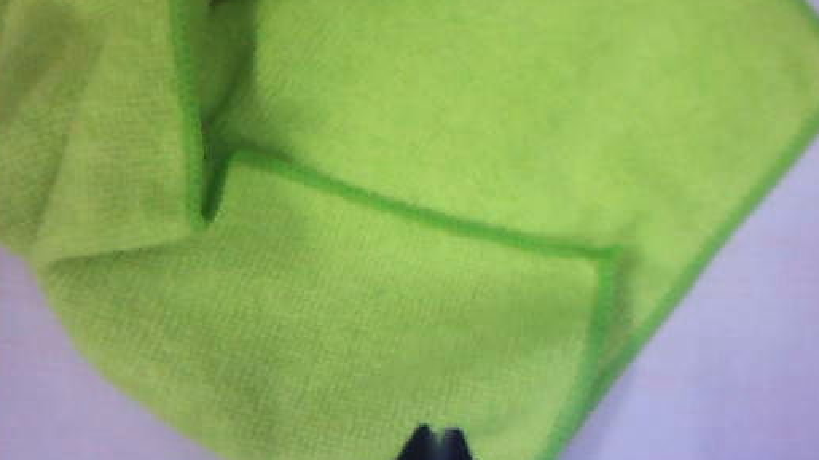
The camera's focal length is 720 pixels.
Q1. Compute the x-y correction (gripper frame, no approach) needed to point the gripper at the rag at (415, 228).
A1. left: 1.9cm and down: 4.3cm

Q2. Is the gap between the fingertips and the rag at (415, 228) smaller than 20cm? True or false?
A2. true

